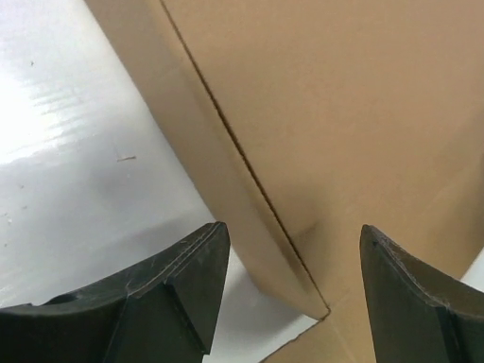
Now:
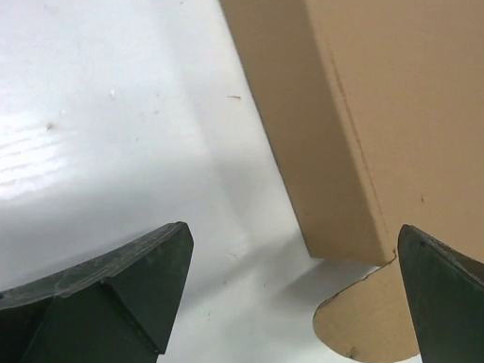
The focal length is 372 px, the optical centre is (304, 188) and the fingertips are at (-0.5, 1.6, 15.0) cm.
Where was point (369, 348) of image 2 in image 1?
out of view
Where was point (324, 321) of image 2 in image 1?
out of view
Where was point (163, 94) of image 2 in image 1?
[28, 183]
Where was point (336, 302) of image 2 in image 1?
out of view
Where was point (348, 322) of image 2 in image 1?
out of view
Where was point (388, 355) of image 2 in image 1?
out of view
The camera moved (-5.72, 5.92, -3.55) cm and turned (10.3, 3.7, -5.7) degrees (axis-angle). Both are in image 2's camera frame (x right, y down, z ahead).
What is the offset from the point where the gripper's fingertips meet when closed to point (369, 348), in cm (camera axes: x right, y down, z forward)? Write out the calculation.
In image 1: out of view, so can't triangulate
Depth by eye: about 19.6 cm
Right of the camera = (x - centre x) * depth / focal length = (369 - 304) * 19.6 / 372 = 3.4 cm
Down from the camera = (y - centre y) * depth / focal length = (348 - 188) * 19.6 / 372 = 8.4 cm
From the fingertips = (right, down, depth) - fingertips = (3.4, 8.4, 19.6) - (-0.5, 1.6, 15.0) = (3.9, 6.8, 4.6) cm
If I closed now, would that point be between the fingertips? no
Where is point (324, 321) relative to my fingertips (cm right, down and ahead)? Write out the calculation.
In image 1: out of view, so can't triangulate
Depth by eye: about 19.2 cm
Right of the camera = (x - centre x) * depth / focal length = (324 - 304) * 19.2 / 372 = 1.0 cm
Down from the camera = (y - centre y) * depth / focal length = (321 - 188) * 19.2 / 372 = 6.9 cm
From the fingertips = (right, down, depth) - fingertips = (1.0, 6.9, 19.2) - (-0.5, 1.6, 15.0) = (1.5, 5.3, 4.2) cm
If I closed now, would that point be between the fingertips? no
